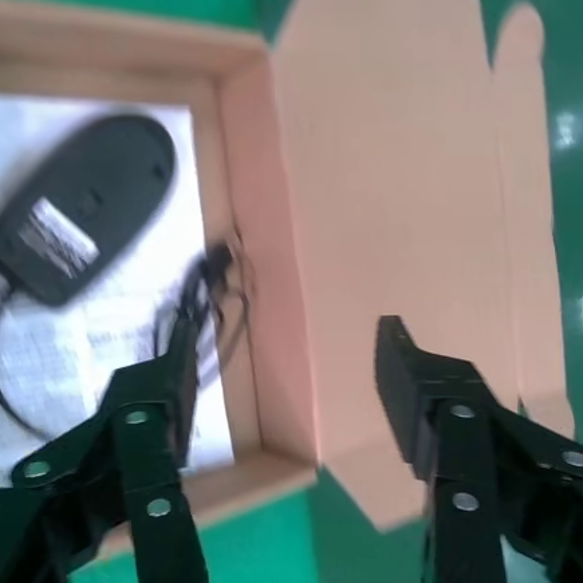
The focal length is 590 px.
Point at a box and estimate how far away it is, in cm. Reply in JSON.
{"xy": [373, 140], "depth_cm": 34.0}
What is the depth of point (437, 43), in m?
0.366
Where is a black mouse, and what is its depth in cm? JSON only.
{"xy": [77, 213], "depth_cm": 29.2}
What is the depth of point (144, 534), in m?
0.088
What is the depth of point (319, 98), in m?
0.323
